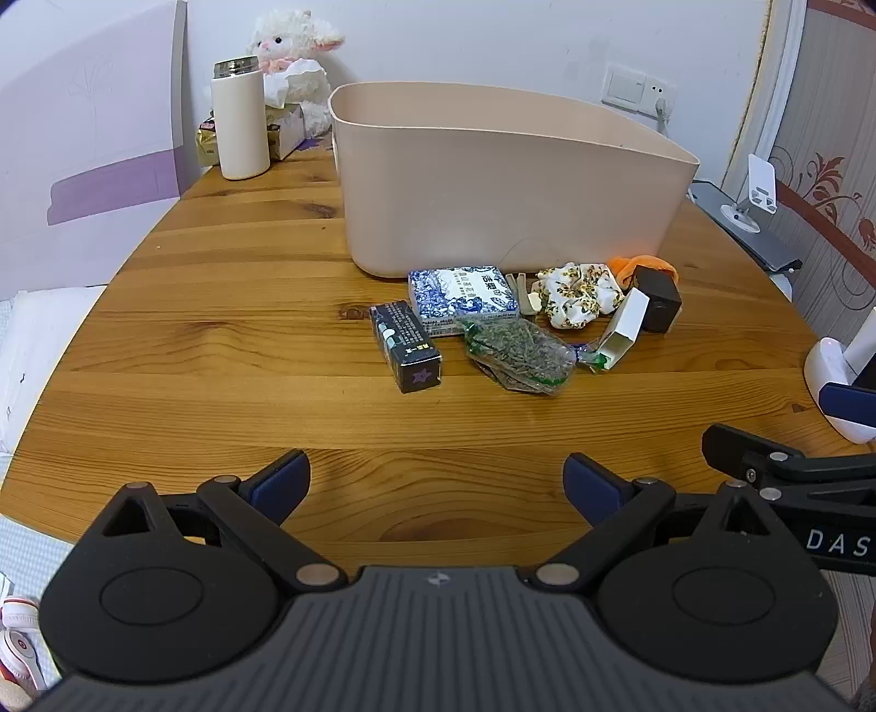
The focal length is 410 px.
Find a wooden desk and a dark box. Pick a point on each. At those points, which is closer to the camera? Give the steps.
Wooden desk: at (219, 339), depth ≈ 24.1 cm
Dark box: at (405, 345), depth ≈ 21.4 cm
Compare the depths: 21.4 < 24.1
Closer to the camera: dark box
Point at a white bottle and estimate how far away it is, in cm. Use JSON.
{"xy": [241, 125], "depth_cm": 38.0}
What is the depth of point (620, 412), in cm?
22.5
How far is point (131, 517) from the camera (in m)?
0.072
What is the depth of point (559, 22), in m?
0.525
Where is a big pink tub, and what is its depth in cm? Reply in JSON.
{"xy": [508, 181], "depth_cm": 23.6}
